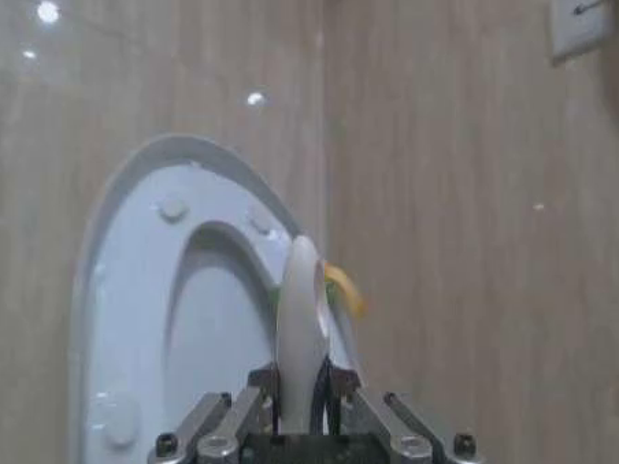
1. How much distance separates the camera from the handle at pixel (300,307)? No need to be exact.
Roughly 191 millimeters from the viewpoint.
2. The lid at pixel (151,363) or the spot at (467,123), which one's closer?
The lid at pixel (151,363) is the nearer one.
3. The spot at (451,331) and the spot at (181,351): which of them is farther from the lens?
The spot at (451,331) is more distant.
4. How far back from the lens is the spot at (245,85)? No need to be exact.
It's roughly 1002 millimeters from the lens.
